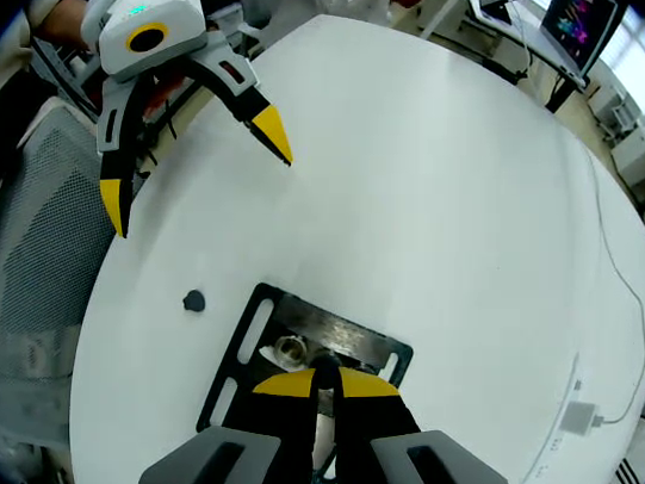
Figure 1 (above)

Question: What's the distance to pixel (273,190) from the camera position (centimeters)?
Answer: 22.1 cm.

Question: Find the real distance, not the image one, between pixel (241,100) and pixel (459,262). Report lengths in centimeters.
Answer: 21.9 cm.

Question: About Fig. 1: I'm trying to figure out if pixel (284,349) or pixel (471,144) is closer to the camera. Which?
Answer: Pixel (284,349).

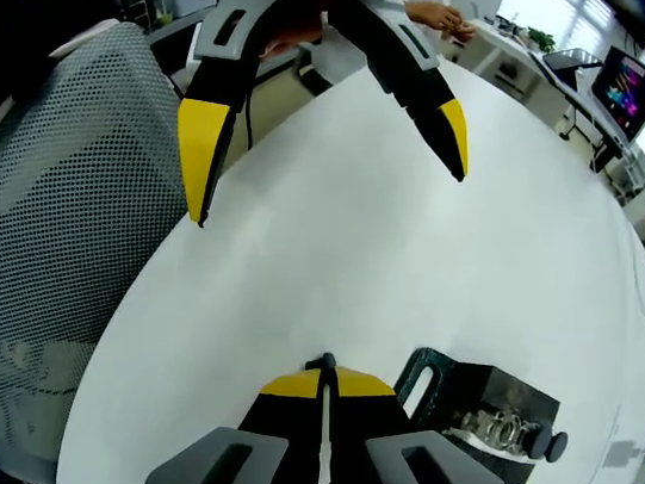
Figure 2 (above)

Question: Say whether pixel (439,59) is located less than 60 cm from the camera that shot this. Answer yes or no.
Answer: Yes.

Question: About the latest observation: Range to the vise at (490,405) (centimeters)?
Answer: 8.2 cm.

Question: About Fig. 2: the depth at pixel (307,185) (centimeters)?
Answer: 17.8 cm.

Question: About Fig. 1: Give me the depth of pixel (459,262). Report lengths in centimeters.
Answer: 20.3 cm.

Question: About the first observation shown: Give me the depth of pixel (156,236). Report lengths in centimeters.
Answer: 20.6 cm.

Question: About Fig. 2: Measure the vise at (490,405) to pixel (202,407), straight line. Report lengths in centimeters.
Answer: 15.3 cm.

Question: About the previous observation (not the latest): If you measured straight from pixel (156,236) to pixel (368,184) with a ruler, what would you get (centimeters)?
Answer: 20.8 cm.

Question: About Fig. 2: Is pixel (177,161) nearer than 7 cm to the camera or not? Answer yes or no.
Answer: No.

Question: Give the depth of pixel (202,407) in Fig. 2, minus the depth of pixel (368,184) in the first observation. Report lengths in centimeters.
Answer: -11.4 cm.

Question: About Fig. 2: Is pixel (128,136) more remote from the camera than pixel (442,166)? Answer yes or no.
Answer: No.

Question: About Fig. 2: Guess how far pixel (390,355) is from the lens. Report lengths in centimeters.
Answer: 13.1 cm.

